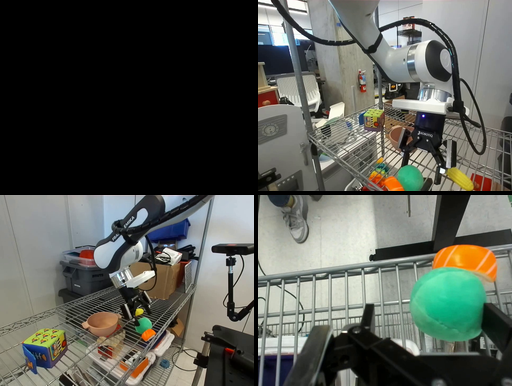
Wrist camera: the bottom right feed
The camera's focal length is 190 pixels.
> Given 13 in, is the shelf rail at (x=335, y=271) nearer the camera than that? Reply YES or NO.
YES
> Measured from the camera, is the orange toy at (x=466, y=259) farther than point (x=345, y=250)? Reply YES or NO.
NO
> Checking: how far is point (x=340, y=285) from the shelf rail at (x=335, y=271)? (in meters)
0.831 m
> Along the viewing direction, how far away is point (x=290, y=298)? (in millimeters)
1092 mm
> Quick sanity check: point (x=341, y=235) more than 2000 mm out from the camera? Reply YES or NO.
NO
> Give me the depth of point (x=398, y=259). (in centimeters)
21.3 cm
